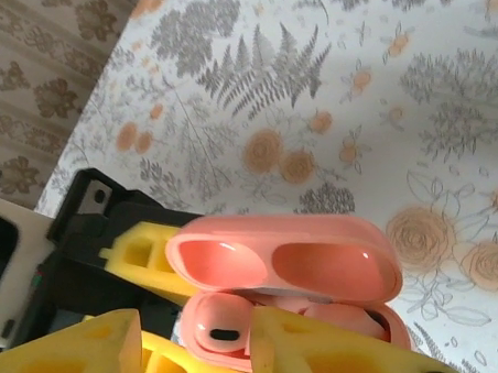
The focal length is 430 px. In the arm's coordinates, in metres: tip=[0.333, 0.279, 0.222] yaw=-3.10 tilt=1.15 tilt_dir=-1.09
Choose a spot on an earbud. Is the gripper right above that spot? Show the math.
Earbud: pixel (223, 315)
Where the gripper would land: (244, 335)
Error right in the image ≈ -0.005 m
Error up in the image ≈ 0.005 m
Image right, in the arm's axes = (cos(yaw), sin(yaw)) = (cos(-3.10), sin(-3.10)) = (-0.999, -0.042)
Image up, in the arm's axes = (-sin(yaw), cos(yaw)) = (0.042, -0.999)
Move = error right × image right + error up × image up = -0.005 × (-0.999, -0.042) + 0.005 × (0.042, -0.999) = (0.005, -0.005) m
Goal = tip + move = (0.333, 0.279) + (0.005, -0.005) = (0.338, 0.274) m
Distance to move = √(0.005² + (-0.005)²) = 0.007 m
Lined up (within 0.02 m)? 0.007 < 0.02, so yes
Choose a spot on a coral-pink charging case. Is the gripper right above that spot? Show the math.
Coral-pink charging case: pixel (313, 258)
Where the gripper would land: (244, 335)
Error right in the image ≈ 0.020 m
Error up in the image ≈ 0.015 m
Image right, in the arm's axes = (cos(yaw), sin(yaw)) = (cos(-3.10), sin(-3.10)) = (-0.999, -0.042)
Image up, in the arm's axes = (-sin(yaw), cos(yaw)) = (0.042, -0.999)
Move = error right × image right + error up × image up = 0.020 × (-0.999, -0.042) + 0.015 × (0.042, -0.999) = (-0.019, -0.016) m
Goal = tip + move = (0.333, 0.279) + (-0.019, -0.016) = (0.314, 0.263) m
Distance to move = √((-0.019)² + (-0.016)²) = 0.025 m
Lined up (within 0.02 m)? 0.025 ≥ 0.02, so no
